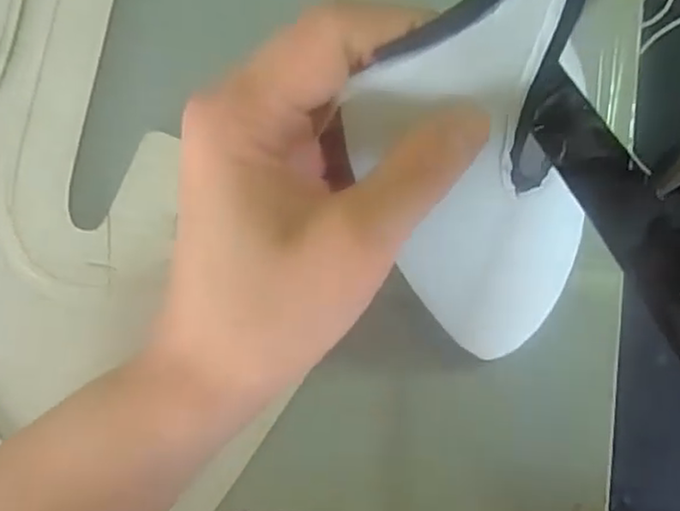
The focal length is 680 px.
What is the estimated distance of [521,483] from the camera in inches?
12.51

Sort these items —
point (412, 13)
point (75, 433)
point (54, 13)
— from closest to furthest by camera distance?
point (412, 13), point (75, 433), point (54, 13)

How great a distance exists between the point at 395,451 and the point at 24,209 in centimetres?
19.5

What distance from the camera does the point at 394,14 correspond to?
0.177 m

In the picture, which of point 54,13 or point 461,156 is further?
point 54,13

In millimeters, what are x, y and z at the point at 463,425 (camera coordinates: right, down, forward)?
(60, 81, 321)

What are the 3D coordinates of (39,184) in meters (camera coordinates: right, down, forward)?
(-0.128, -0.031, 0.310)

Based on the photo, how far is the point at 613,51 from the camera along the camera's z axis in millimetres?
334

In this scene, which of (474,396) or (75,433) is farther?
(474,396)

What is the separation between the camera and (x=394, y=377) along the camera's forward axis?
316mm

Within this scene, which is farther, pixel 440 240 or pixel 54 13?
pixel 54 13

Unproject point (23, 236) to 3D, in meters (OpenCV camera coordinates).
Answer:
(-0.134, -0.008, 0.307)

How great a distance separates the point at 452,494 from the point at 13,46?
280 millimetres

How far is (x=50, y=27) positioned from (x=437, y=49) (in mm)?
208

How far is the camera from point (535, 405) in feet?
1.066

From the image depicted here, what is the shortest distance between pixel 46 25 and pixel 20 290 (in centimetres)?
11.7

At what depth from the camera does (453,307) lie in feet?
0.842

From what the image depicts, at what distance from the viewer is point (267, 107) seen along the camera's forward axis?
0.577 ft

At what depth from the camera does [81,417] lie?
21.0cm

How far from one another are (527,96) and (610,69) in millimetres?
166

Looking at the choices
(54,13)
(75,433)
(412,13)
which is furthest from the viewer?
(54,13)

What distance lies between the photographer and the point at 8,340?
30.4cm
